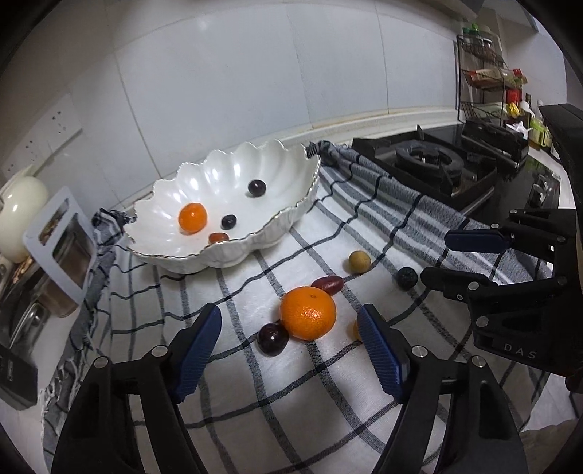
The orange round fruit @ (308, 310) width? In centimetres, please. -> around 4.4 centimetres
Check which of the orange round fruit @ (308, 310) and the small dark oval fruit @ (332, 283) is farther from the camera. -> the small dark oval fruit
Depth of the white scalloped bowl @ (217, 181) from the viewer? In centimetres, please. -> around 38.2 centimetres
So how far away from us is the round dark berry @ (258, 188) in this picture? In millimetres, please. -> around 333 millimetres
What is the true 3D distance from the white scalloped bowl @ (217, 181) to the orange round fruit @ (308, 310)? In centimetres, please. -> around 31.0 centimetres
